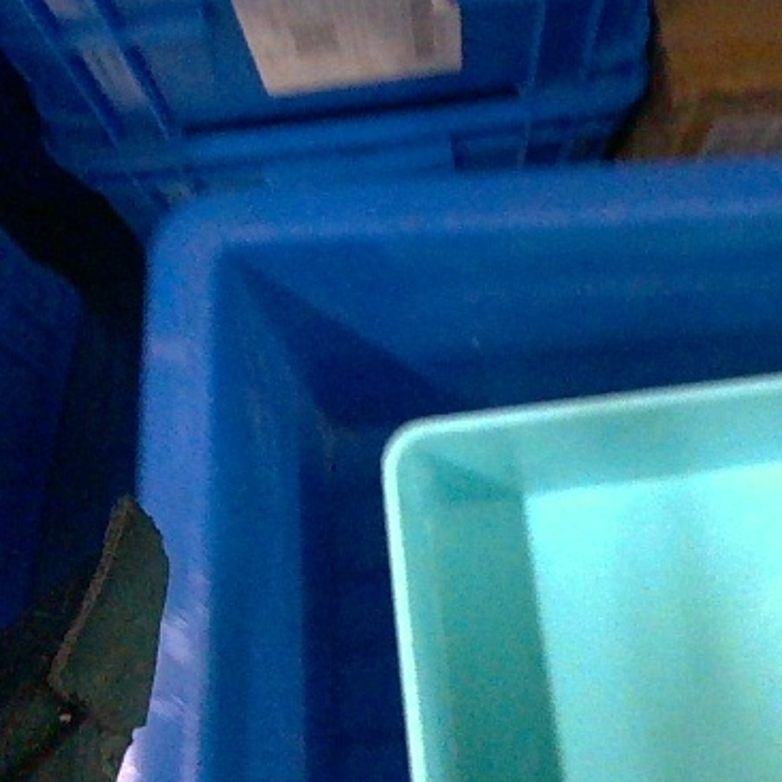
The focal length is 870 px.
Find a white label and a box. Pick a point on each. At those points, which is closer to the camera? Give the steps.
White label: at (364, 30), depth: about 38.7 cm
Box: at (650, 644), depth: about 34.2 cm
Comparison: 34.2 < 38.7
Closer to the camera: box
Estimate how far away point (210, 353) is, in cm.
21.3
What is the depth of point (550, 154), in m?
0.49
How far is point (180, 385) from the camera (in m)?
0.21
